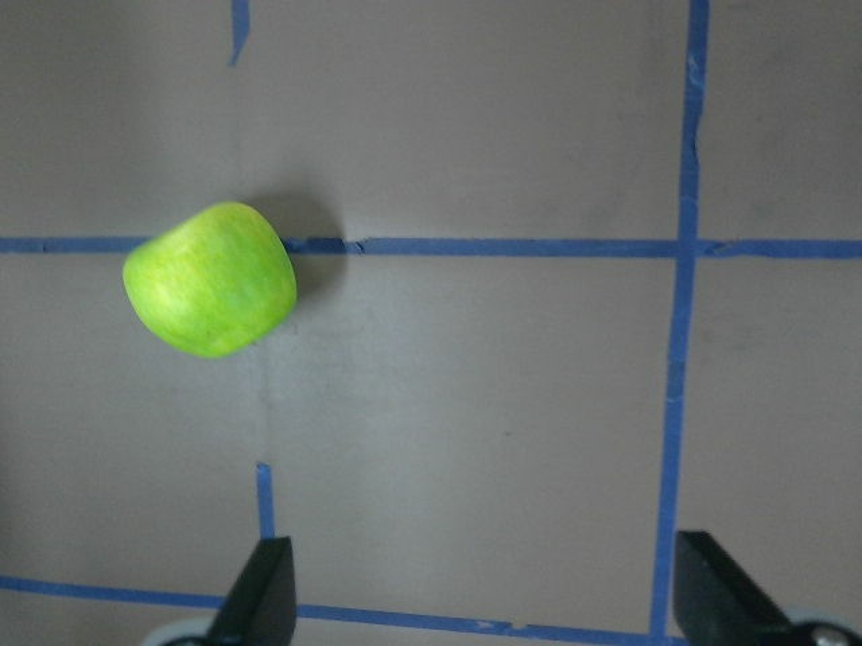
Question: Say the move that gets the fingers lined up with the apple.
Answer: Left 11.8 centimetres, up 6.0 centimetres

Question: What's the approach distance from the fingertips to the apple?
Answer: 14.3 centimetres

